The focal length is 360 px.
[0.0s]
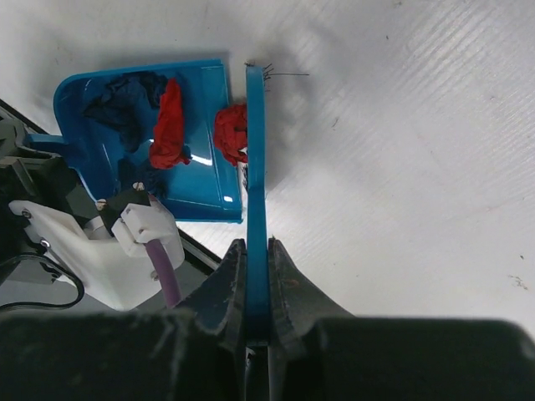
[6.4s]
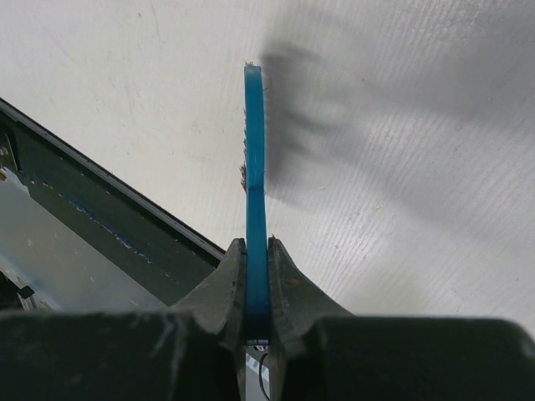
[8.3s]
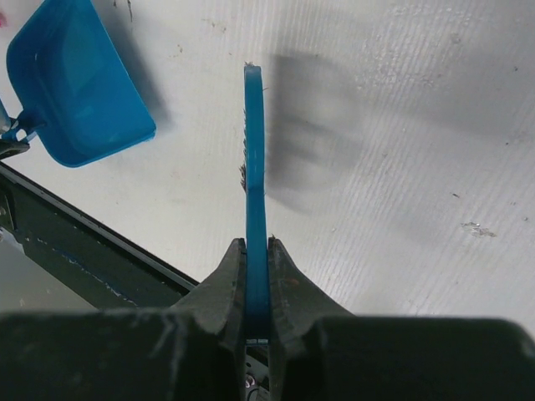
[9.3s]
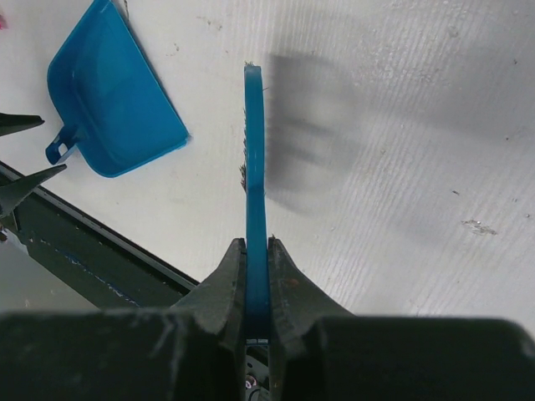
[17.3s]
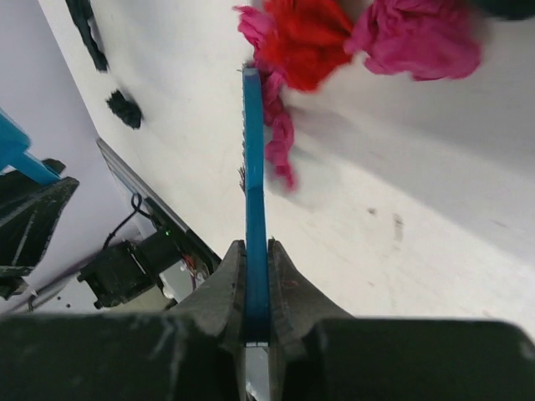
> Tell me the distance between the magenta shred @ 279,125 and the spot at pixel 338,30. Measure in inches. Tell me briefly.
Approximately 2.7 inches.
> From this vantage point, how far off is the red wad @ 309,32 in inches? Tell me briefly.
It's 5.8 inches away.
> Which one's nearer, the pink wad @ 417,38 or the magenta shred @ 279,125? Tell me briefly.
The pink wad, by the look of it.
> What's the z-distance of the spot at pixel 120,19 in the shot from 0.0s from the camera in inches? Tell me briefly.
Depth: 8.7 inches.
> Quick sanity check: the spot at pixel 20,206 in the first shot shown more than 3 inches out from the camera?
Yes
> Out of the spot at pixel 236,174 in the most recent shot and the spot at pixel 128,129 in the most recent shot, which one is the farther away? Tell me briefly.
The spot at pixel 128,129 in the most recent shot is farther.
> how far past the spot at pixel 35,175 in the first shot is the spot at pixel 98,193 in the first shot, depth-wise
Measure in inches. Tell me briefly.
My estimate is 3.9 inches.
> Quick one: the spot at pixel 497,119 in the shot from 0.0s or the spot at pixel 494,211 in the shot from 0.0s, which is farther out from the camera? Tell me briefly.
I'd go with the spot at pixel 494,211 in the shot from 0.0s.
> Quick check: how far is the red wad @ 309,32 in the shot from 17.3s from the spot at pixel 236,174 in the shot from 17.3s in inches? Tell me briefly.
It's about 6.6 inches.
